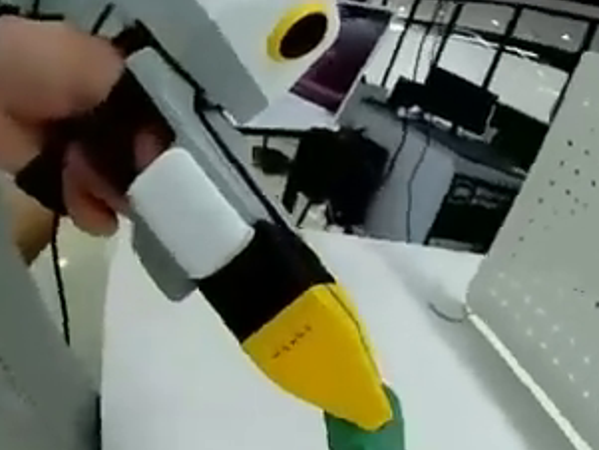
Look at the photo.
camera distance: the spot at pixel 166,126 less than the spot at pixel 484,289?
Yes
Along the viewing direction, how far away is the spot at pixel 446,245? Reply in plain English.
235.4cm.
Identify the one closer to the camera: the spot at pixel 472,243 or the spot at pixel 205,214. Reply in plain English.
That's the spot at pixel 205,214.
